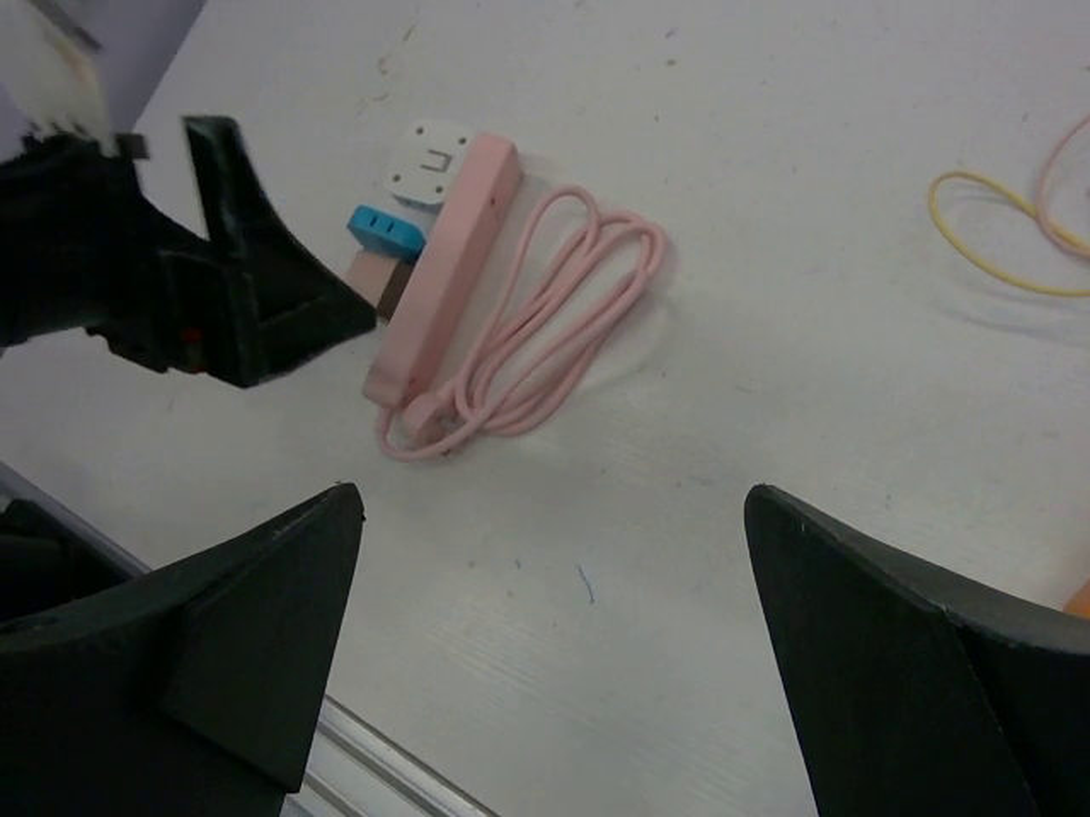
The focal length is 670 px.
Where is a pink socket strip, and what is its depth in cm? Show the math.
Location: (421, 327)
Endpoints: (385, 409), (505, 140)
Apparent size = √((505 − 385)² + (409 − 140)²) = 295 px
True size ≈ 19.9 cm
Distance = focal length × true size ÷ apparent size = 670 × 19.9 ÷ 295 = 45.2 cm
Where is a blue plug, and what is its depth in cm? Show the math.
Location: (384, 234)
Endpoints: (349, 220), (422, 249)
Apparent size = √((422 − 349)² + (249 − 220)²) = 79 px
True size ≈ 5.2 cm
Distance = focal length × true size ÷ apparent size = 670 × 5.2 ÷ 79 = 44.1 cm
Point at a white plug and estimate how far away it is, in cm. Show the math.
Location: (430, 154)
Endpoints: (406, 205), (443, 120)
Apparent size = √((443 − 406)² + (205 − 120)²) = 93 px
True size ≈ 6.7 cm
Distance = focal length × true size ÷ apparent size = 670 × 6.7 ÷ 93 = 48.3 cm
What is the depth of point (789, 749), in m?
0.326
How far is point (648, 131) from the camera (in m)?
0.462
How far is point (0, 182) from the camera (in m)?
0.232
